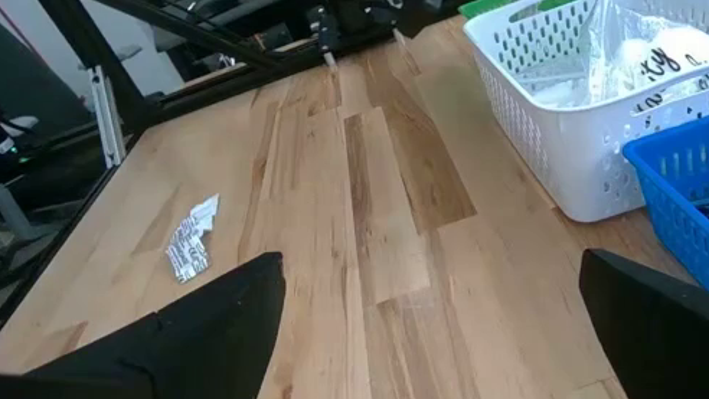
Input: The spot at (451, 18) — depth?
Output: 26.3 in
Input: Quick one: depth of the spot at (212, 186)?
Output: 19.6 in
Input: Estimate how far from the lens the spot at (314, 29) is.
Output: 32.0 in
Input: Tell me how far into the scene the spot at (386, 0) sits, measured from the camera.
Output: 27.0 in
